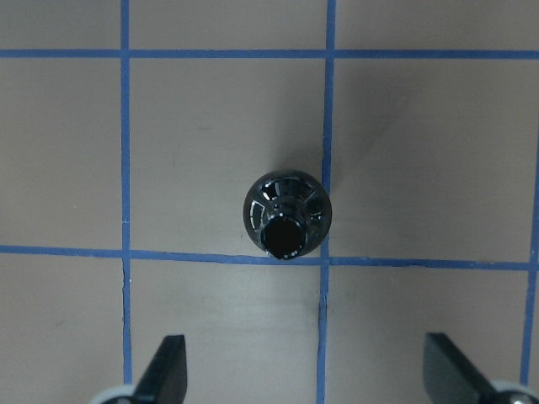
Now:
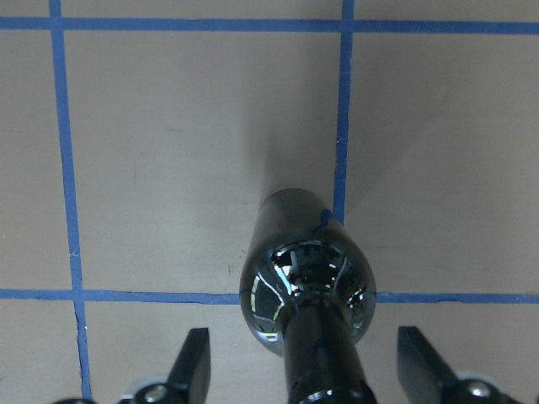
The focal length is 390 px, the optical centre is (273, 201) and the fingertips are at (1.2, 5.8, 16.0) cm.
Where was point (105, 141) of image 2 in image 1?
[154, 136]
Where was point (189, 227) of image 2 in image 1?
[212, 202]
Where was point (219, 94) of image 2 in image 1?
[237, 103]
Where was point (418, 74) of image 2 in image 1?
[383, 88]
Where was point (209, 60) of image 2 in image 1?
[230, 78]
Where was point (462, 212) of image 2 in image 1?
[422, 193]
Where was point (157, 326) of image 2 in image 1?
[184, 281]
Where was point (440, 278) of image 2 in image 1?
[407, 246]
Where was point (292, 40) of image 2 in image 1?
[290, 64]
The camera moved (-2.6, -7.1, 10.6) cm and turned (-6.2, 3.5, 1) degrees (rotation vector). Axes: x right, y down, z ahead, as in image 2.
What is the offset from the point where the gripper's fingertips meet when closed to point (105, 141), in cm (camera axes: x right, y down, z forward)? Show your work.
In image 1: (154, 136)
Lens distortion: small
Corrected for the turn = (154, 136) rotated by (6.2, -3.5, -1) degrees = (123, 92)
Disparity in y = 92 - 141 = -49 px
Pixels from centre = 92 - 201 = -109 px
Depth = (focal length · move down - pixels from centre · move ahead) / disparity = (390 · (-7.1) - (-109) · 10.6) / (-49) = (-2769 - (-1155.4)) / (-49) = -1613.6 / (-49) = 32.9 cm
Right of the camera = (x - centre x) · depth / focal length = (105 - 273) · 32.9 / 390 = -14.2 cm
Down from the camera = (y - centre y) · depth / focal length = (141 - 201) · 32.9 / 390 = -5.1 cm
From the fingertips = (right, down, depth) - fingertips = (-14.2, -5.1, 32.9) - (1.2, 5.8, 16.0) = (-15.4, -10.9, 16.9) cm
Between the fingers? no
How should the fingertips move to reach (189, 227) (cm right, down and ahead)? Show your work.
In image 1: (212, 202)
Lens distortion: small
Corrected for the turn = (212, 202) rotated by (6.2, -3.5, -1) degrees = (187, 161)
Disparity in y = 161 - 227 = -66 px
Pixels from centre = 161 - 201 = -40 px
Depth = (focal length · move down - pixels from centre · move ahead) / disparity = (390 · (-7.1) - (-40) · 10.6) / (-66) = (-2769 - (-424)) / (-66) = -2345 / (-66) = 35.5 cm
Right of the camera = (x - centre x) · depth / focal length = (189 - 273) · 35.5 / 390 = -7.6 cm
Down from the camera = (y - centre y) · depth / focal length = (227 - 201) · 35.5 / 390 = 2.4 cm
From the fingertips = (right, down, depth) - fingertips = (-7.6, 2.4, 35.5) - (1.2, 5.8, 16.0) = (-8.8, -3.4, 19.5) cm
Between the fingers? no
